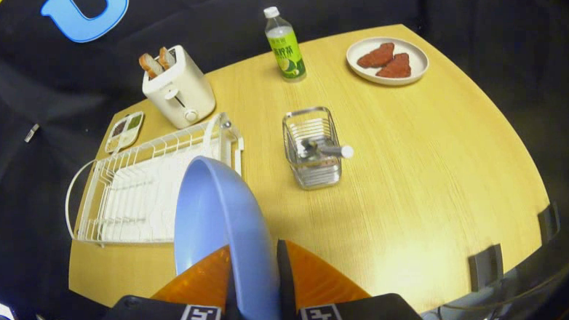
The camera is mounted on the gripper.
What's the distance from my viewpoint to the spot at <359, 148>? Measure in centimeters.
39.6

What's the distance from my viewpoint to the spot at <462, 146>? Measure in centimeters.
32.9

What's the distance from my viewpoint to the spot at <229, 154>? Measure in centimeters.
41.7

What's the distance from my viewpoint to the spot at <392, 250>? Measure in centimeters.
28.2

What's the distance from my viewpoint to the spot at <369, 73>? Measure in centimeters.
48.2

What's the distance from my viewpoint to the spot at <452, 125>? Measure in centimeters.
35.6

